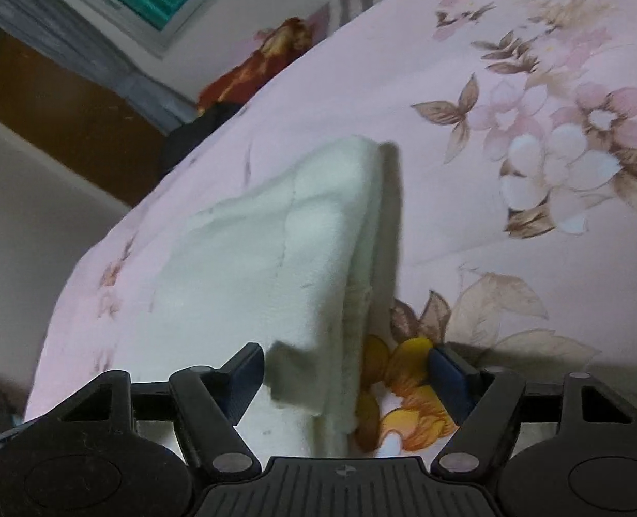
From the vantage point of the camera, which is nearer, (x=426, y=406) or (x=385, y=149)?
(x=426, y=406)

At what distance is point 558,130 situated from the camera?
14.9cm

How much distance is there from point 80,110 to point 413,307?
2.414 m

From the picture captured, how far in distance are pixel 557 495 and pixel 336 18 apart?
1.510 m

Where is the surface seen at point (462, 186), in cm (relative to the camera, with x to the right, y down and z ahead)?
(7.0, -3.5, 17.6)

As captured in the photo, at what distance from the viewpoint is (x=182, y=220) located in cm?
42.4

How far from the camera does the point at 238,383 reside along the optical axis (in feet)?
0.361

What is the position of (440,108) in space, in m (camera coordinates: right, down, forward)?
(0.073, -0.092, 0.213)

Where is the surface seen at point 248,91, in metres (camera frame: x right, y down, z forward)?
(-0.230, -0.534, 1.140)

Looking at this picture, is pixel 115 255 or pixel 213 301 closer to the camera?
pixel 213 301

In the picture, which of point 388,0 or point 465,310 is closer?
point 465,310

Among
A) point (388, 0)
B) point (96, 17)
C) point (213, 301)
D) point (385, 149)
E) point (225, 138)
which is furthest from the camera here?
point (96, 17)

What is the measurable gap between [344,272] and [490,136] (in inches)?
4.15

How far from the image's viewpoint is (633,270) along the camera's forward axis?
0.102 meters

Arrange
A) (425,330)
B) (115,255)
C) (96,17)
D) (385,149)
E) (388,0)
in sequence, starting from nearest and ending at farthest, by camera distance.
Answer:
(425,330)
(385,149)
(388,0)
(115,255)
(96,17)

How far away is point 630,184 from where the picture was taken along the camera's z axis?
114mm

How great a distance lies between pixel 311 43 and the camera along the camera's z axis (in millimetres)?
1221

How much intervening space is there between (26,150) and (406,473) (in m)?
2.967

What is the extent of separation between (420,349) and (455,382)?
57 millimetres

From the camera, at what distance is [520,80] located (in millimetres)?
177

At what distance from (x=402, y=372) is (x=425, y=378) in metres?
0.012

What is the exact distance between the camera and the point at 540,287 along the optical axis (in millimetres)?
128

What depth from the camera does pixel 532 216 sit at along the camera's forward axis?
14.3 centimetres
